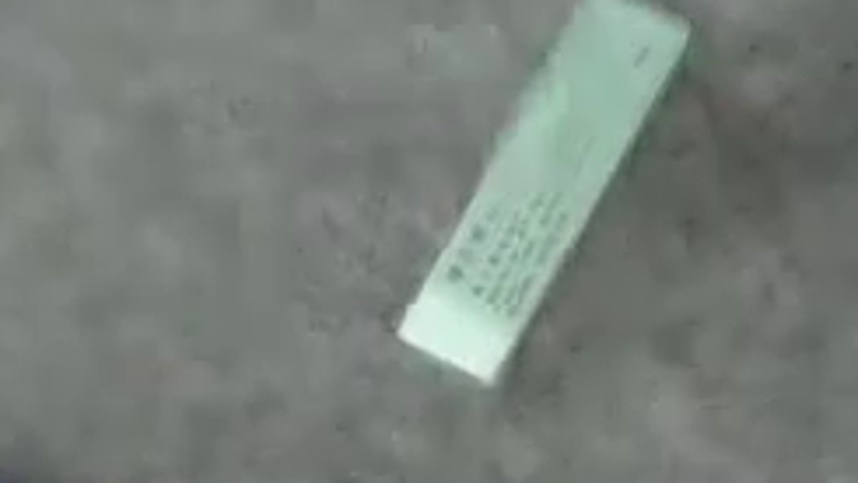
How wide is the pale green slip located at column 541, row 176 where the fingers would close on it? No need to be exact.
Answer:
2 cm
